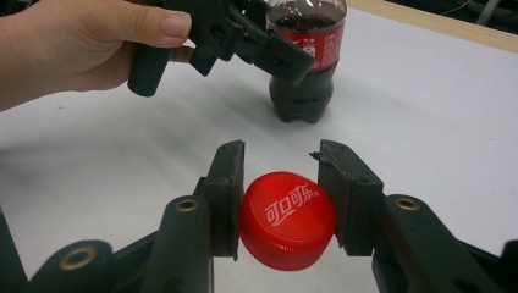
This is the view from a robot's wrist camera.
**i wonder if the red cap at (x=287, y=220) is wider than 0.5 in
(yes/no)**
yes

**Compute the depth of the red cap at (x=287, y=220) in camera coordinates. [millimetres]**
78 mm

